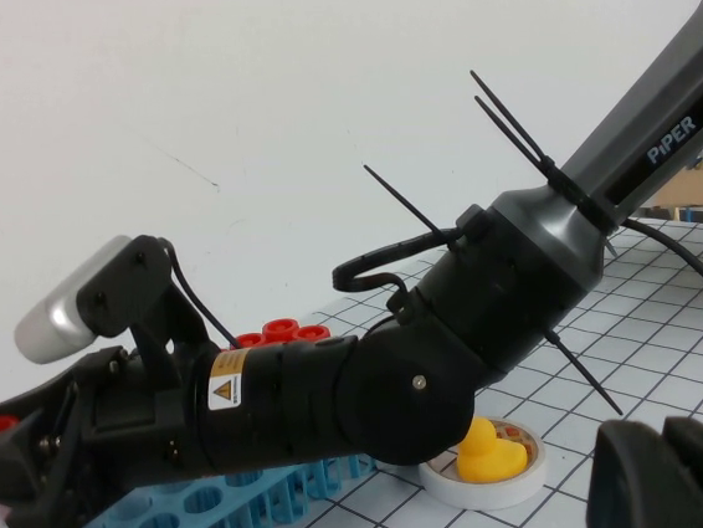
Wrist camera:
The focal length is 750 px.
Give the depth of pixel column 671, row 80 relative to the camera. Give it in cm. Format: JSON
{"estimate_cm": 33.9}
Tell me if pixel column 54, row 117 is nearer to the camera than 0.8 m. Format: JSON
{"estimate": true}
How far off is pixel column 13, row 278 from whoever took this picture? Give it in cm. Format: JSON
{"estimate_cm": 64.7}
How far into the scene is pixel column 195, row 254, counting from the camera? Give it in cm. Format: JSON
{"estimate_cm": 77.8}
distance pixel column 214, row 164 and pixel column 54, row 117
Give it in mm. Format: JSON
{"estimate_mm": 168}
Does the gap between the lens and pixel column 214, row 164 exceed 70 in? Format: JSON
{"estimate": false}
